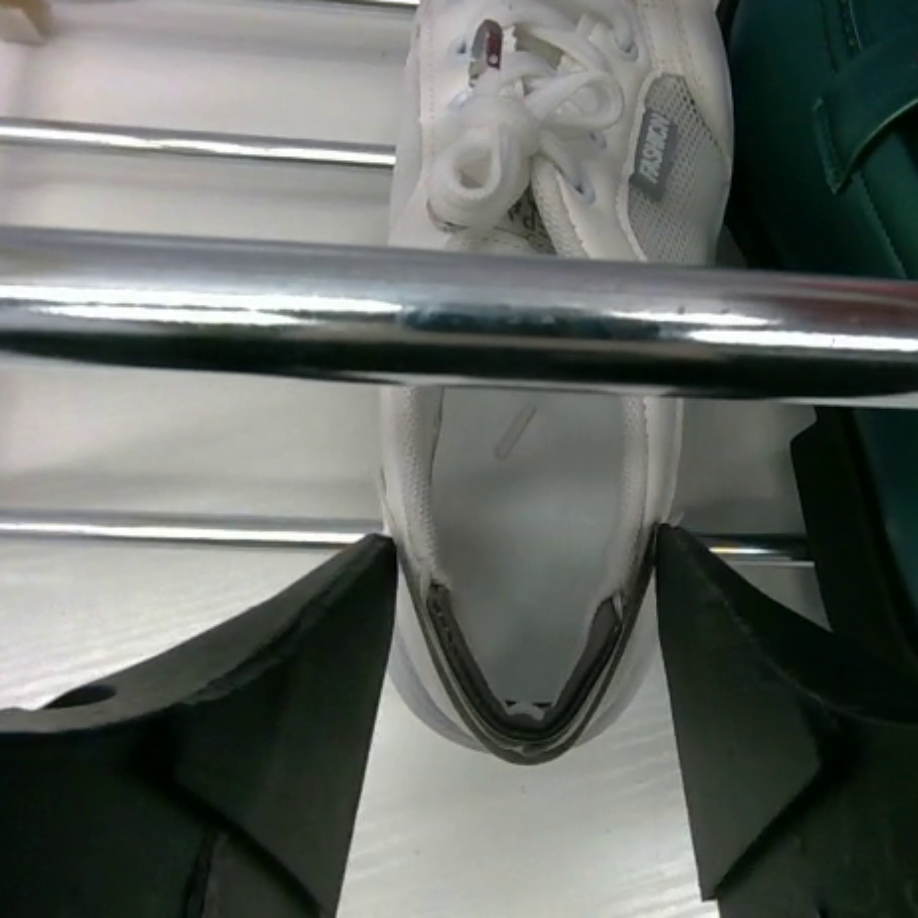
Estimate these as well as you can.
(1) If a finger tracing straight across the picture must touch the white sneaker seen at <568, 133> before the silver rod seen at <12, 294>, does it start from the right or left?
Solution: right
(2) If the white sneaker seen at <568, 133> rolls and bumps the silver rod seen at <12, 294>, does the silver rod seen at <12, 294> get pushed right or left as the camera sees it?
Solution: left
